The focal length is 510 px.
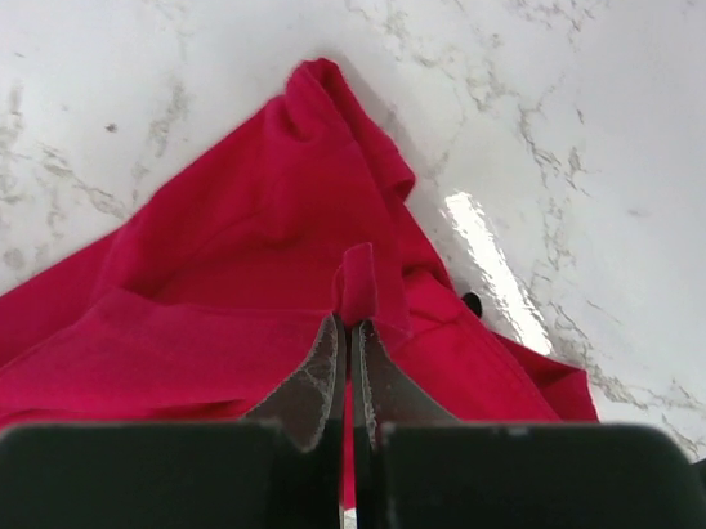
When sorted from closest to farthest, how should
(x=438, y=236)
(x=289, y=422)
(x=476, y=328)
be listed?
(x=289, y=422), (x=476, y=328), (x=438, y=236)

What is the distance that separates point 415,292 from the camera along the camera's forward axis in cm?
24.1

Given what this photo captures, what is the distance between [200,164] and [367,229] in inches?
3.68

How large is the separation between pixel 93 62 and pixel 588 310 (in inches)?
11.33

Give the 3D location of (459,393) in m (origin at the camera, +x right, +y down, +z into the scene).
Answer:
(0.051, 0.062, 0.242)

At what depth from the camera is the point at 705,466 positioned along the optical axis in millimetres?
263

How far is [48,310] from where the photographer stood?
0.28 m

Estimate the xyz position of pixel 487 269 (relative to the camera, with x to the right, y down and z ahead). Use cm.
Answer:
(6.9, 0.3, 25.8)

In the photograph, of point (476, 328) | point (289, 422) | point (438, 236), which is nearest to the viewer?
point (289, 422)

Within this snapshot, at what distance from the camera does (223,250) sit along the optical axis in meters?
0.26

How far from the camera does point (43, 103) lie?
0.27 metres

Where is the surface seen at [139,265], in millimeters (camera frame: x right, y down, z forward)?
(-110, 1, 261)

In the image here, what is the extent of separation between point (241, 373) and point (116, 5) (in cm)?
19.8

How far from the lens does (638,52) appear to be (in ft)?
0.76

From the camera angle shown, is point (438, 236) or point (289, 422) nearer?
point (289, 422)

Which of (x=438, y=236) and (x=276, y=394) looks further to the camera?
(x=438, y=236)

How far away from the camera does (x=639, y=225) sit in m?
0.25

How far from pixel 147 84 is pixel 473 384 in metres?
0.23

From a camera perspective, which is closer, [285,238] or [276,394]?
[276,394]

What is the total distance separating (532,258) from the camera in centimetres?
25.4

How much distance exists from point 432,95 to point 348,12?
0.190 ft

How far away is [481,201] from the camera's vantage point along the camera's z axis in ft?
0.83
